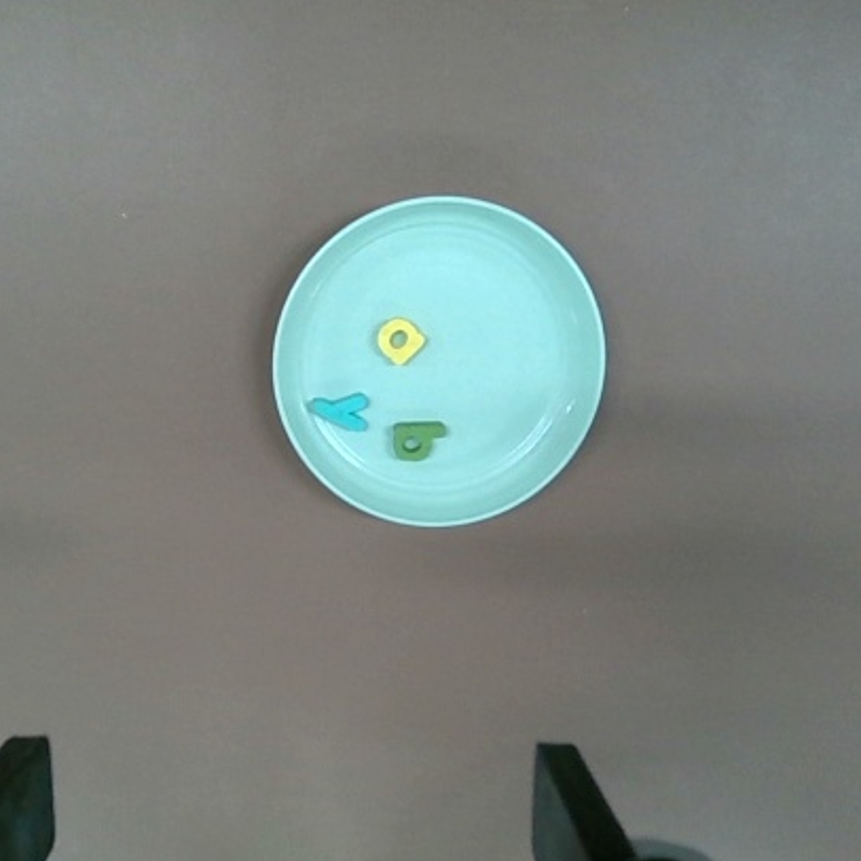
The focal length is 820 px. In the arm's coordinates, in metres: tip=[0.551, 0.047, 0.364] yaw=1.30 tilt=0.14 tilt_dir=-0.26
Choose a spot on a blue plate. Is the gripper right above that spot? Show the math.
Blue plate: pixel (441, 352)
Where the gripper would land: (330, 411)
Gap right in the picture ≈ 0.068 m
Gap up in the picture ≈ 0.035 m
Picture right, in the arm's axes = (cos(yaw), sin(yaw)) = (cos(1.30), sin(1.30)) = (0.267, 0.964)
Picture up, in the arm's axes = (-sin(yaw), cos(yaw)) = (-0.964, 0.267)
Move = gap right × picture right + gap up × picture up = 0.068 × (0.267, 0.964) + 0.035 × (-0.964, 0.267) = (-0.016, 0.075) m
New position = tip + move = (0.551, 0.047) + (-0.016, 0.075) = (0.535, 0.122) m
Distance to move = √((-0.016)² + 0.075²) = 0.077 m
Lined up (within 0.02 m)? 0.077 ≥ 0.02, so no
